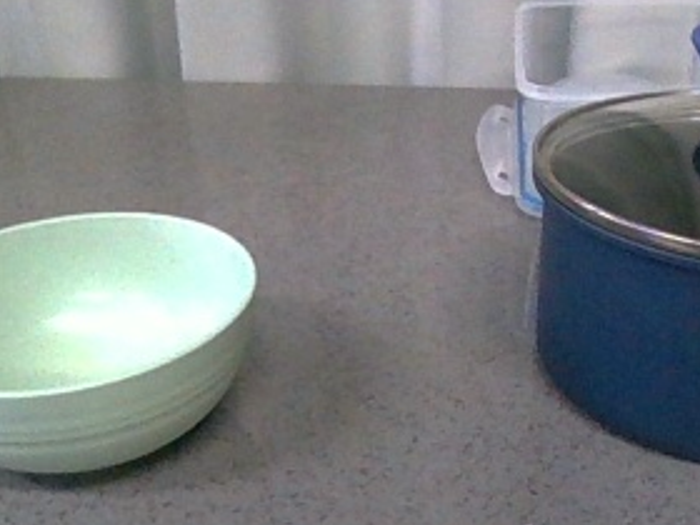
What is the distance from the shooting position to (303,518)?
33.8cm

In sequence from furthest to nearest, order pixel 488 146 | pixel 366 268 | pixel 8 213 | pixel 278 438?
pixel 488 146 → pixel 8 213 → pixel 366 268 → pixel 278 438

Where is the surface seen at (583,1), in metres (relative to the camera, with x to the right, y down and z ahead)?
(0.169, -0.187, 0.721)

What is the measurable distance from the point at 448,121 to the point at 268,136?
126mm

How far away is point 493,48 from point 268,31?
0.571 feet

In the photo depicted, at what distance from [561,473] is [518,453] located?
0.062ft

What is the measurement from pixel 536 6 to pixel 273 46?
20.8cm

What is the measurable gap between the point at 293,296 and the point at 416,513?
170 mm

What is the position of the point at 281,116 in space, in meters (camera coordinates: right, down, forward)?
(-0.048, -0.104, 0.732)

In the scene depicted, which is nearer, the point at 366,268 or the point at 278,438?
the point at 278,438

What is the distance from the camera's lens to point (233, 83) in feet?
2.63

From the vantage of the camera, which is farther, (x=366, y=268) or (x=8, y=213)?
(x=8, y=213)

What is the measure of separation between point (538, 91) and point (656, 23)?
231 mm

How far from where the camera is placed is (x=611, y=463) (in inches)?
14.04

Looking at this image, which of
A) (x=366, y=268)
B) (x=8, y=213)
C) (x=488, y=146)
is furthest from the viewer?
(x=488, y=146)

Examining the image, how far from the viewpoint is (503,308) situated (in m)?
0.47

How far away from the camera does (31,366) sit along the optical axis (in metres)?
0.42

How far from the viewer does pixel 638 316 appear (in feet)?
1.11

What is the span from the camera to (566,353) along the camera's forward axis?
38.5cm

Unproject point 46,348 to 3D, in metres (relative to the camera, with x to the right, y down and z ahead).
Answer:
(-0.126, 0.037, 0.425)

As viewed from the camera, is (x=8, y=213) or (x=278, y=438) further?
(x=8, y=213)

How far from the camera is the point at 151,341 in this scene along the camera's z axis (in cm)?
43.0

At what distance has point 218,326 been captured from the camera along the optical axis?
34.3 centimetres
